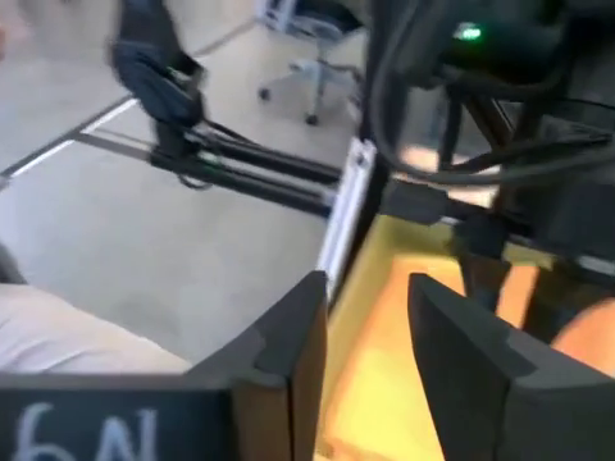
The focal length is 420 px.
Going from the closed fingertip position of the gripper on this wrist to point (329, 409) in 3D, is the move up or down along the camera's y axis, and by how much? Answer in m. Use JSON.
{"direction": "down", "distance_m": 0.108}

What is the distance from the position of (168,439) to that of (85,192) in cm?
199.7

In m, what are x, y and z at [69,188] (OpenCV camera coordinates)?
(-1.014, -0.178, 1.808)

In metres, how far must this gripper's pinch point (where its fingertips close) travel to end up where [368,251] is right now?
0.24

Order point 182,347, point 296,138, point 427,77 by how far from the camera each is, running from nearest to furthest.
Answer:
point 427,77 → point 182,347 → point 296,138

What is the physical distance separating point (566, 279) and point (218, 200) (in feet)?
5.33

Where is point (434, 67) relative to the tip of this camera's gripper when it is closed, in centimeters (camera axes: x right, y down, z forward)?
(5.3, -10.5, 10.7)

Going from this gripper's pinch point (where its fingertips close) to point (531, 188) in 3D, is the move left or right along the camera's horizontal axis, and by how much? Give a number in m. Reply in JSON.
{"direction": "right", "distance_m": 0.101}

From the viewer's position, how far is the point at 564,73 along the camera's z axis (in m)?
0.22

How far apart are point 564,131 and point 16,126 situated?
251.6cm

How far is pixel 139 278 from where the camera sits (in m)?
1.46

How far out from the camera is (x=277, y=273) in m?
1.48

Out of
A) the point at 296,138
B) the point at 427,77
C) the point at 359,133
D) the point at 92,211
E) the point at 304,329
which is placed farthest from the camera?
the point at 296,138

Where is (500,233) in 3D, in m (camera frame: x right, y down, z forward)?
(0.108, 0.002, 0.228)

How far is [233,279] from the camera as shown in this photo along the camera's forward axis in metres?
1.46

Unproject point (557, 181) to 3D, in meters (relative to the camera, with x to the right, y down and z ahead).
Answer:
(0.120, -0.024, 0.193)

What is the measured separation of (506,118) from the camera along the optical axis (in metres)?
0.32

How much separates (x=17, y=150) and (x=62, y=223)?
0.60 meters

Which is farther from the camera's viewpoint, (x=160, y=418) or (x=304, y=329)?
(x=304, y=329)

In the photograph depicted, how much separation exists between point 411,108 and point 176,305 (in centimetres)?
119.9

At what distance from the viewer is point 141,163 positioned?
1.96m

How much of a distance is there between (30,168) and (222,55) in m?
1.43

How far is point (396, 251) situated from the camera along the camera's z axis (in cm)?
39.0

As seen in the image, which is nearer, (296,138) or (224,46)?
(296,138)

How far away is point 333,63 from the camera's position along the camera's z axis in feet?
7.70

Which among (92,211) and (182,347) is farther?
(92,211)

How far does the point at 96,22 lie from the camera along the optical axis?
321.6 cm
